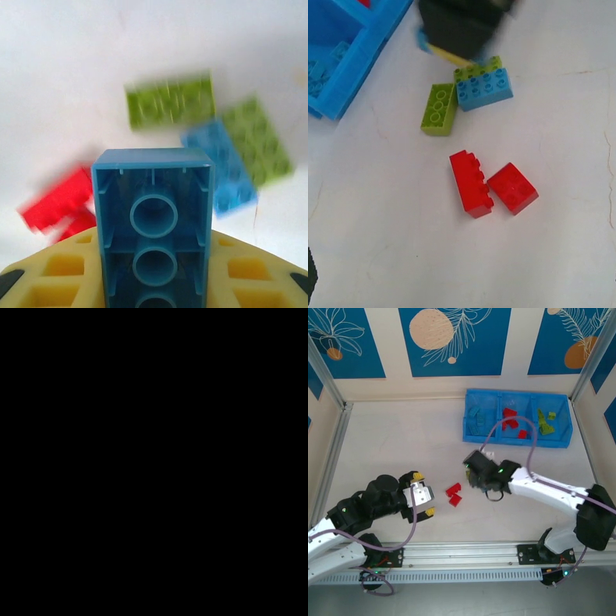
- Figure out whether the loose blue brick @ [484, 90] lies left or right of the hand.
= right
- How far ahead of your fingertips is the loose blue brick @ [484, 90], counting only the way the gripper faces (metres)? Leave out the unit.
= 0.284
